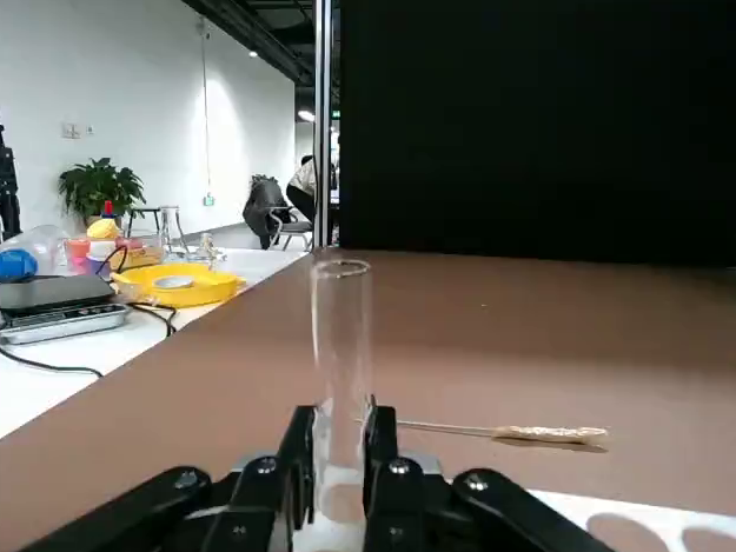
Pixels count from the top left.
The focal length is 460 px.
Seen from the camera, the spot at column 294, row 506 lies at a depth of 118 mm.
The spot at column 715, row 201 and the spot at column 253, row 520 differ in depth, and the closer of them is the spot at column 253, row 520.
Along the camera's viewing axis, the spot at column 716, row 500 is 302 mm out.
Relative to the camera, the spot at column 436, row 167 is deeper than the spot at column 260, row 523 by 1206 mm.
